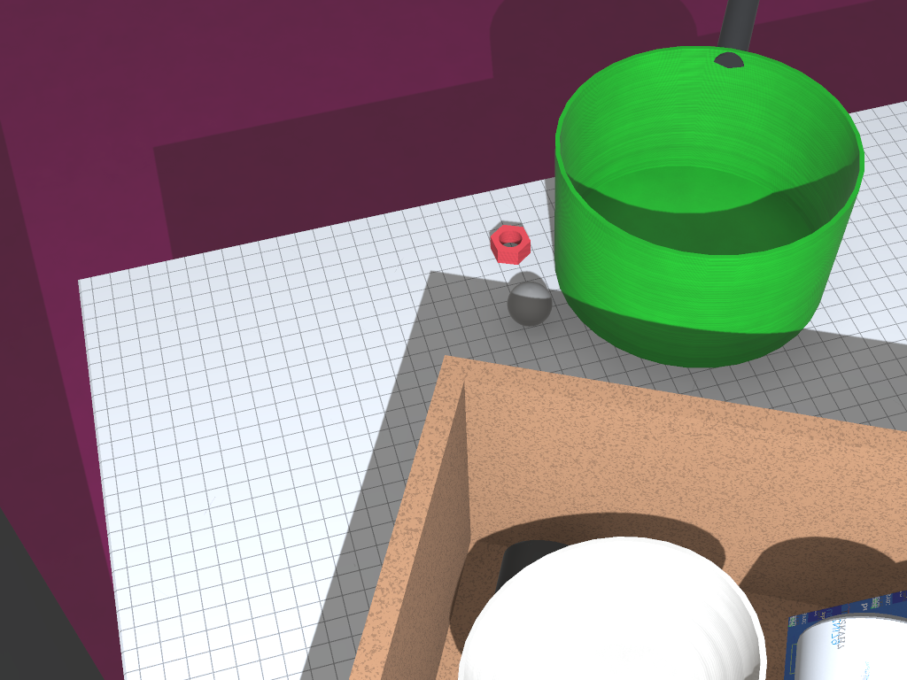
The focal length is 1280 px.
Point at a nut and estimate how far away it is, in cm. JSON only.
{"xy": [510, 236], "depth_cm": 94.2}
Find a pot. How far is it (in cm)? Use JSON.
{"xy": [701, 189], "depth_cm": 96.9}
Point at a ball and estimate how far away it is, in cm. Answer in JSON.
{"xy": [530, 304], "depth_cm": 87.5}
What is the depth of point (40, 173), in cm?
232.9
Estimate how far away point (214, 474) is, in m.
0.831
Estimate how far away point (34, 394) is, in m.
2.022
